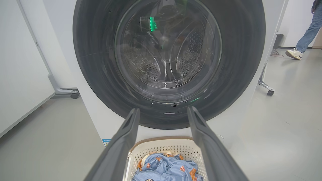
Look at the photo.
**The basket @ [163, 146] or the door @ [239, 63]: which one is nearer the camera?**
the door

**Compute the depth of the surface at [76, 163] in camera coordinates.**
The camera is 59.3 centimetres from the surface at [76, 163].

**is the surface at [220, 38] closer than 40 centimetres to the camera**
yep

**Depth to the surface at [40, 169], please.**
Around 56.5 centimetres.

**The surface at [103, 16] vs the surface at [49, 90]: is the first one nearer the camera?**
yep

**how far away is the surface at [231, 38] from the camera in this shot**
I'd estimate 31.0 centimetres.

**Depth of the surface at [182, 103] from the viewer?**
41.9 centimetres from the camera.

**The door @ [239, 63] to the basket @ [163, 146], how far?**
Straight line: 41.8 centimetres.

